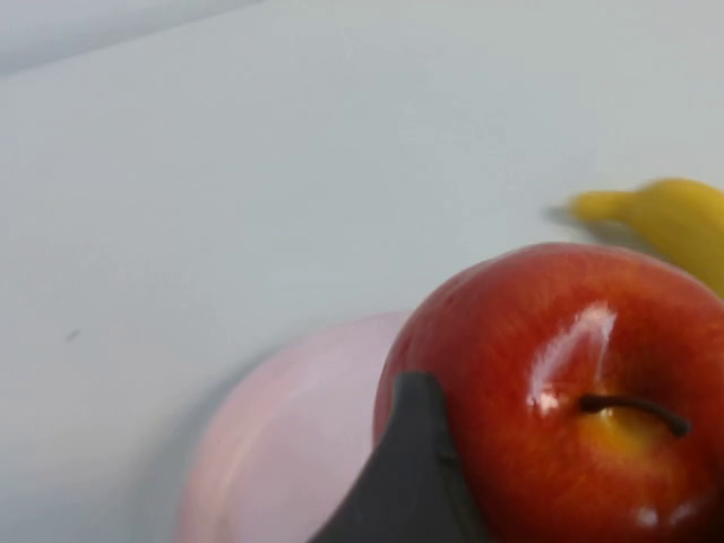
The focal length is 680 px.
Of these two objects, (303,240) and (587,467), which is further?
(303,240)

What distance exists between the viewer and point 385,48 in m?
0.466

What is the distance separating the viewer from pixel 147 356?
1.085 feet

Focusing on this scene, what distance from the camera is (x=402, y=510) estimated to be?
2.77 inches

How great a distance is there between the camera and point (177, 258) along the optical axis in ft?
1.206

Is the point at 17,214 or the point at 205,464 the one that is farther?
the point at 17,214

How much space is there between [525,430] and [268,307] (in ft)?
0.849

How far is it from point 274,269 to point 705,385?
0.908 ft

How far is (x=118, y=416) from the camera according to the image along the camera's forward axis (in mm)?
312

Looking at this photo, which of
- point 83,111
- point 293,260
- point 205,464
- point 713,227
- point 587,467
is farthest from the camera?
point 83,111

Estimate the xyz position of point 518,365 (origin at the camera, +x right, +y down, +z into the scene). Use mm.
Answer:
(23, 12, 97)

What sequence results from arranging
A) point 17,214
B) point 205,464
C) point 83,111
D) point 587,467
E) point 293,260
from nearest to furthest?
point 587,467, point 205,464, point 293,260, point 17,214, point 83,111

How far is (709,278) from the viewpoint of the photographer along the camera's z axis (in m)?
0.301

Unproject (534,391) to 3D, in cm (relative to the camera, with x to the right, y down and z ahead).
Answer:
(2.5, 1.6, 9.5)

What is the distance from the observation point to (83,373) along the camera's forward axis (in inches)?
12.91

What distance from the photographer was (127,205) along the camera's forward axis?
0.395 m

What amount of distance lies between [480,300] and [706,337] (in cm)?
3.3

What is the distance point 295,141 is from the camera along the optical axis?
0.416 meters

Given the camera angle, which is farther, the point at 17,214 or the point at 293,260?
the point at 17,214

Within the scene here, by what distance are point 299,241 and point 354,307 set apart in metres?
0.054

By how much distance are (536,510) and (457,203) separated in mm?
295

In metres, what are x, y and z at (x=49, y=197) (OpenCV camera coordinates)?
(-0.181, -0.049, 0.404)

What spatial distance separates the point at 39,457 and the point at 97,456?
27 millimetres
